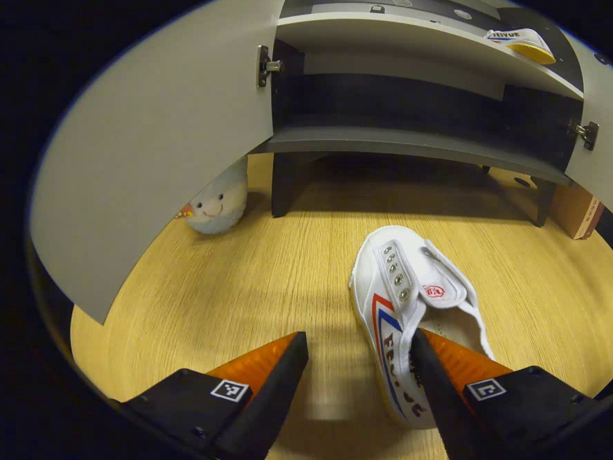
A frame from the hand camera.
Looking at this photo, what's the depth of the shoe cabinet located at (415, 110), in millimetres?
I'd say 401 mm.
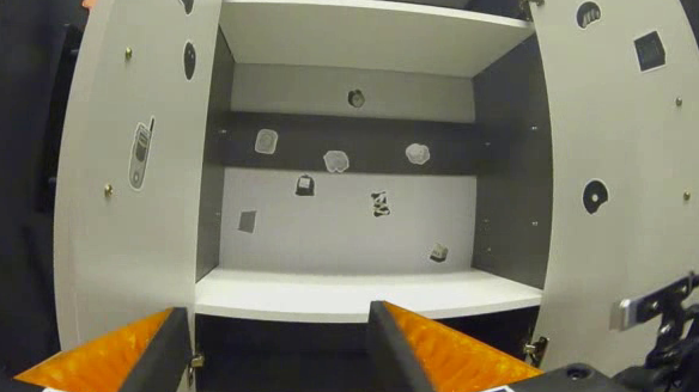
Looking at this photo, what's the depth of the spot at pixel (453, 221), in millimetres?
I'd say 744 mm.
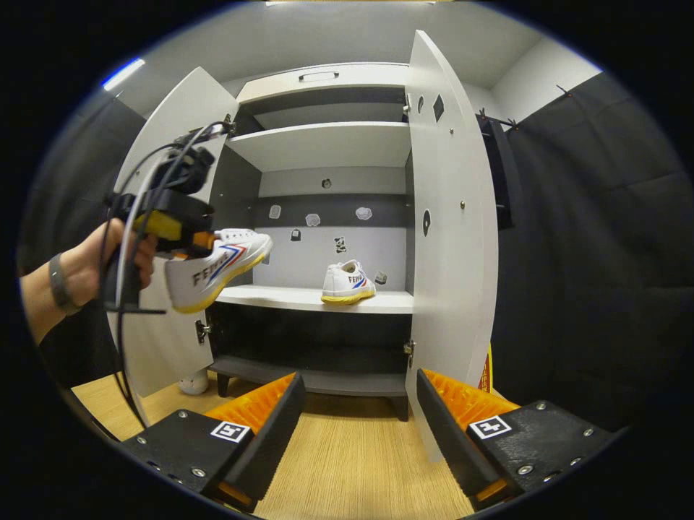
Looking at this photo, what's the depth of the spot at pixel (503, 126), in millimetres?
I'd say 824 mm.
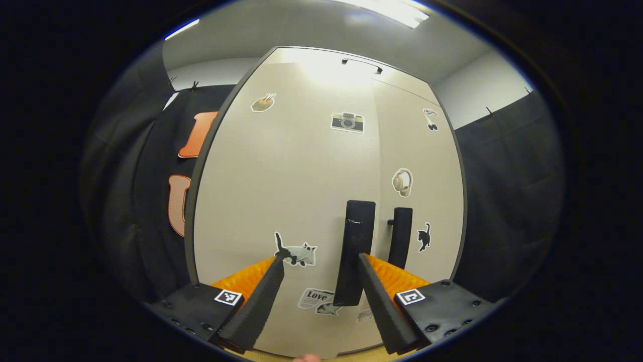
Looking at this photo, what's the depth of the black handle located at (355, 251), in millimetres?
I'd say 146 mm.
